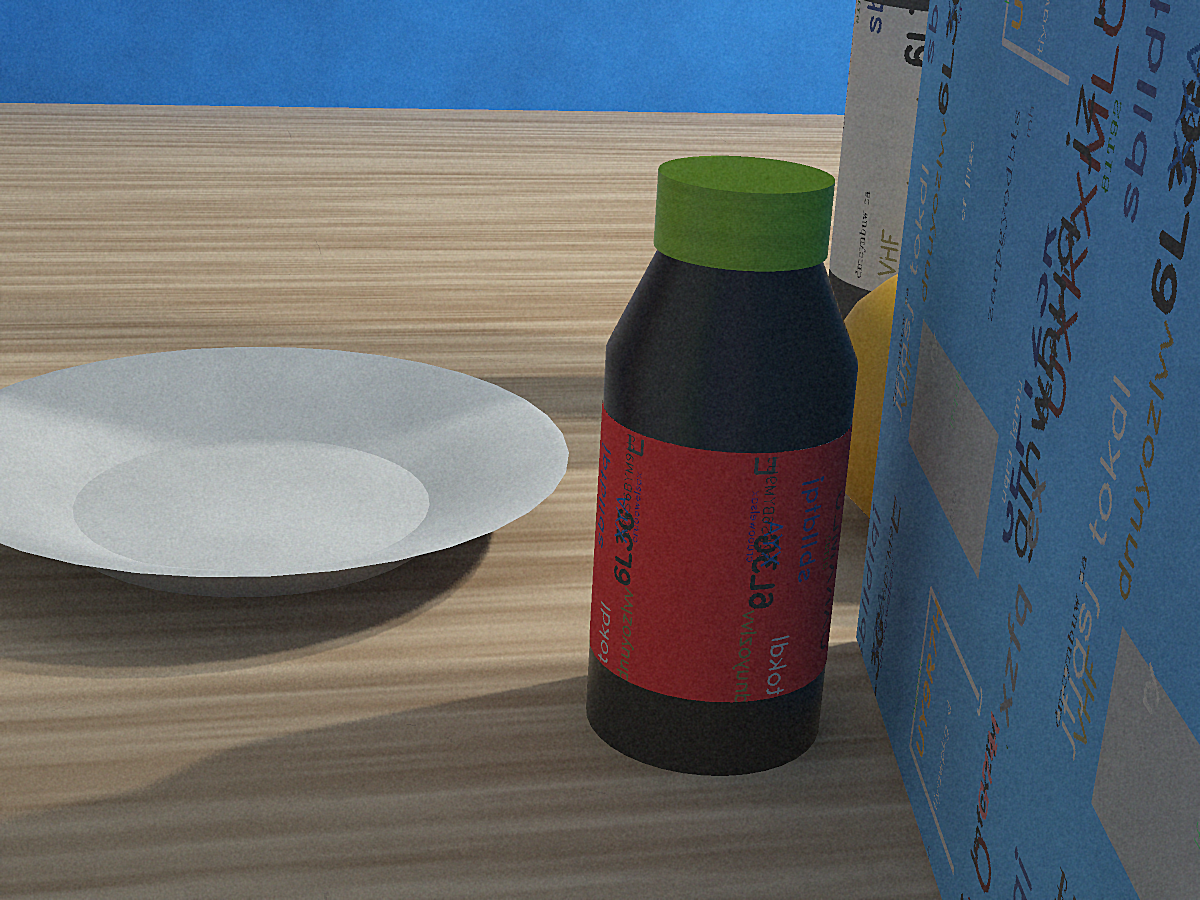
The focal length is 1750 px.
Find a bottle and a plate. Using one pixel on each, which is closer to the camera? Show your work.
Bottle: at (722, 475), depth ≈ 29.2 cm
Plate: at (264, 466), depth ≈ 42.9 cm
Comparison: 29.2 < 42.9
Answer: bottle
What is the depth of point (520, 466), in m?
0.409
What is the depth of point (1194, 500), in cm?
17.8
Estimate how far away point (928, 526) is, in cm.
30.1
